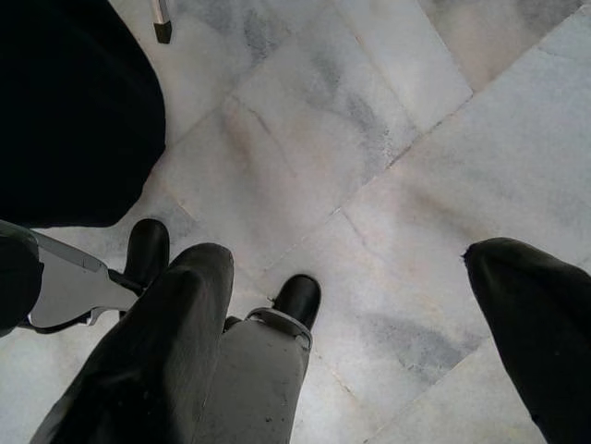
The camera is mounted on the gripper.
Prompt: Work out whether the point at (467, 75) or the point at (560, 265) is the more distant one.
1: the point at (560, 265) 2: the point at (467, 75)
Response: 2

Prompt: Depth of the point at (229, 279) from the viewer?
1: 53 millimeters 2: 344 millimeters 3: 185 millimeters 4: 99 millimeters
Response: 4

Prompt: Camera distance of the point at (221, 101)?
1: 323 millimeters 2: 649 millimeters
Response: 2

Prompt: Estimate, in the real 3D scene, the distance from the point at (560, 265) to the point at (221, 101).
1: 1049 millimeters 2: 388 millimeters 3: 638 millimeters
Response: 3

Prompt: depth of the point at (547, 42)
1: 2043 millimeters 2: 1133 millimeters 3: 3684 millimeters 4: 628 millimeters
Response: 4

Prompt: At what distance from the camera does the point at (363, 48) appear?
1: 641 millimeters 2: 995 millimeters 3: 266 millimeters 4: 412 millimeters
Response: 1

Prompt: Say the depth of the point at (377, 140).
1: 297 millimeters 2: 631 millimeters 3: 66 millimeters 4: 140 millimeters
Response: 2

Prompt: Measure the point at (467, 75) to the point at (377, 140), straight line.
1: 189 millimeters 2: 325 millimeters 3: 557 millimeters
Response: 1

